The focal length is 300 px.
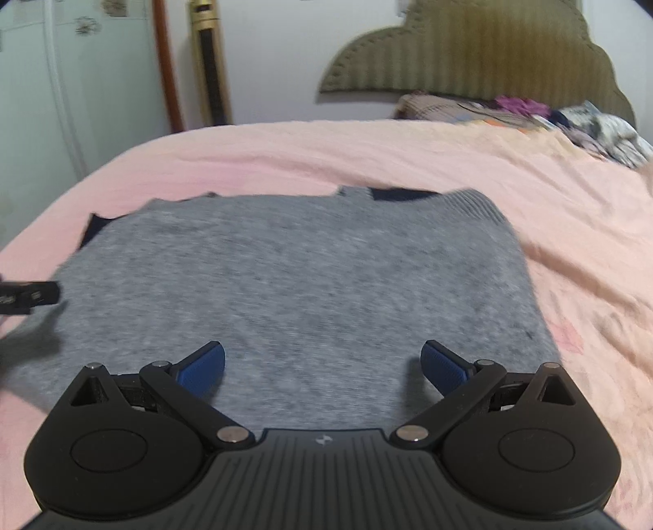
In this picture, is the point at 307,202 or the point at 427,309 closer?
the point at 427,309

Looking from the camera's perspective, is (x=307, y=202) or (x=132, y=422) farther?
(x=307, y=202)

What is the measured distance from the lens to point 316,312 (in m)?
0.163

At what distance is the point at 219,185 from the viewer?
36.5 cm

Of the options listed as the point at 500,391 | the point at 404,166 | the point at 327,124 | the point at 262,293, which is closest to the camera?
the point at 500,391

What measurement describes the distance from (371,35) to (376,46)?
62 millimetres

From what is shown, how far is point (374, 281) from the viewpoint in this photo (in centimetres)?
17.2

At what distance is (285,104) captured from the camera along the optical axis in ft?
4.240

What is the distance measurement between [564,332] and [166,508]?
229 mm

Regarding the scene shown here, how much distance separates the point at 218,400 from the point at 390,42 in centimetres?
147.2

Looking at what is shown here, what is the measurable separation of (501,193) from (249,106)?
1.352m

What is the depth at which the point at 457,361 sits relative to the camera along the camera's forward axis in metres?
0.097

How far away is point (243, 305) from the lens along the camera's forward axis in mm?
182

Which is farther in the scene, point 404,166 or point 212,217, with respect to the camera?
point 404,166

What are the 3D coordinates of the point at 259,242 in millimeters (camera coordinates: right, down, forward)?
(-49, -23, 222)

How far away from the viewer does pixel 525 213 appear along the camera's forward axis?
270 mm

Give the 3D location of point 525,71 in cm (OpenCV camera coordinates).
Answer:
(99.8, -101.3, 102.4)

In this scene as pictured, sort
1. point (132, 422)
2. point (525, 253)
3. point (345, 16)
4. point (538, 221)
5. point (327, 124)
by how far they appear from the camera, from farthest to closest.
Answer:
point (345, 16) > point (327, 124) > point (538, 221) > point (525, 253) > point (132, 422)

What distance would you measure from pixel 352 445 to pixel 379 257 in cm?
14.3

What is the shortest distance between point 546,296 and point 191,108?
164.6 cm

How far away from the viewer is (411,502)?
0.039 meters

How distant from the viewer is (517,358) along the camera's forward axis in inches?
5.28

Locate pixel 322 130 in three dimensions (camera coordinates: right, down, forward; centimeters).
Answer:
(-0.6, -27.5, 54.2)
